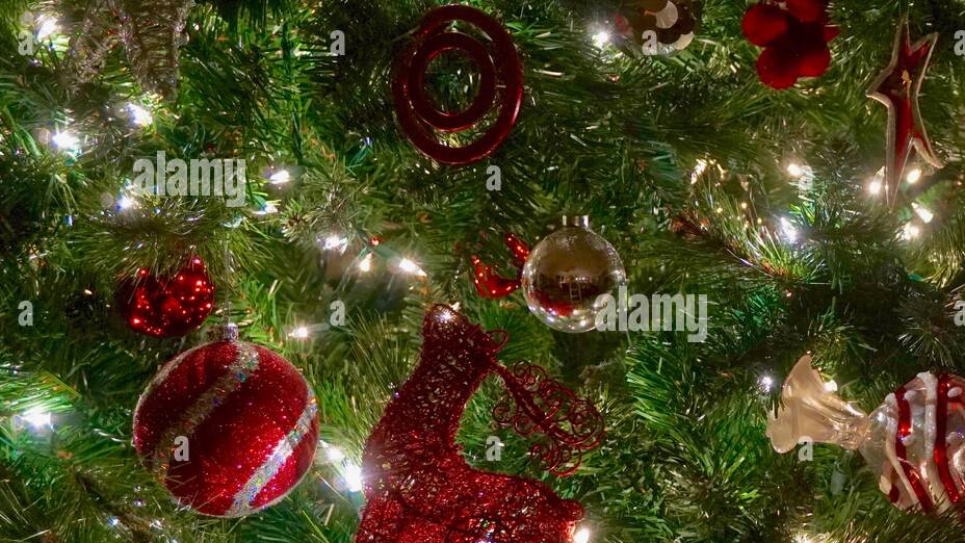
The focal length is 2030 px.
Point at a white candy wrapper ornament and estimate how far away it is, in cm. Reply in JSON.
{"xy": [949, 448], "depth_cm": 91.1}
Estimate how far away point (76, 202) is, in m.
0.976
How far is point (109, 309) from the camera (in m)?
1.012
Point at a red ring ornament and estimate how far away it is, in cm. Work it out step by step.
Location: (487, 95)
Endpoints: (446, 164), (471, 6)
Size in the image = √((471 − 446)² + (164 − 6)²) = 160 px
Actual size ≈ 7.4 cm
Distance = focal length × actual size ÷ size in the image = 2030 × 7.4 ÷ 160 = 93.9 cm
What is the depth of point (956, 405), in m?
0.913
